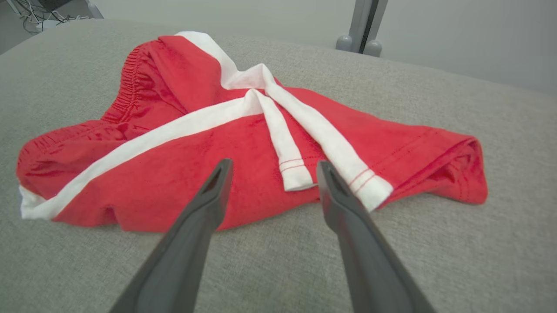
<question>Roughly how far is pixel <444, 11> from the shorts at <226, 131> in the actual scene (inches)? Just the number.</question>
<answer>20.4</answer>
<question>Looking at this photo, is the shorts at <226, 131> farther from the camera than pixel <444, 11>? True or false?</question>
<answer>false</answer>
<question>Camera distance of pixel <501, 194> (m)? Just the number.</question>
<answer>0.150</answer>
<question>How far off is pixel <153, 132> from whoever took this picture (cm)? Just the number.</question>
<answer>14.6</answer>
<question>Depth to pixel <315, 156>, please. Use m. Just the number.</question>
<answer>0.136</answer>
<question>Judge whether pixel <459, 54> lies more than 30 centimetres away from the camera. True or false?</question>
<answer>true</answer>
